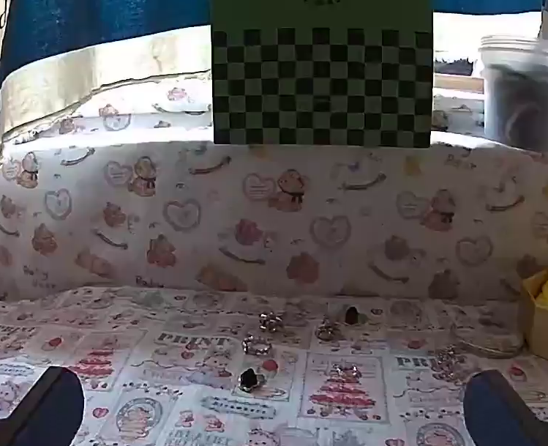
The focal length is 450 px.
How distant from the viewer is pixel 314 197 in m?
0.379

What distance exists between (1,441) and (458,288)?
38.7 cm

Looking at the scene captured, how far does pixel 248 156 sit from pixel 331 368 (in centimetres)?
18.6

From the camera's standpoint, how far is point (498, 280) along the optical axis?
377mm

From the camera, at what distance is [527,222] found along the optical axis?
36.1 centimetres

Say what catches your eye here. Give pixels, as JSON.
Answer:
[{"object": "bangle", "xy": [489, 338]}, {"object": "dark-stone ring", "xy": [249, 378]}]

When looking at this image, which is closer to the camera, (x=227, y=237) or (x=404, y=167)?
(x=404, y=167)

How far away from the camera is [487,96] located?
38.2cm

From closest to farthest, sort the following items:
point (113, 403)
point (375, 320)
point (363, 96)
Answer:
point (113, 403), point (363, 96), point (375, 320)

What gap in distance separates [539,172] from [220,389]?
1.034 feet

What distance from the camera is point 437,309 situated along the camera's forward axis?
37.1cm

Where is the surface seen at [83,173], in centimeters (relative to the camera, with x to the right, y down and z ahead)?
(-18.0, -4.8, 39.6)

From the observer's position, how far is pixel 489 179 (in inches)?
14.00

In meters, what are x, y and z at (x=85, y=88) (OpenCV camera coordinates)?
(-0.149, -0.108, 0.325)

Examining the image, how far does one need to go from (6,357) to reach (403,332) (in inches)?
12.33

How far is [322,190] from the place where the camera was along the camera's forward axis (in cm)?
37.7

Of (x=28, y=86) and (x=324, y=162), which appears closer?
(x=28, y=86)

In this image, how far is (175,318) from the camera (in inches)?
13.99
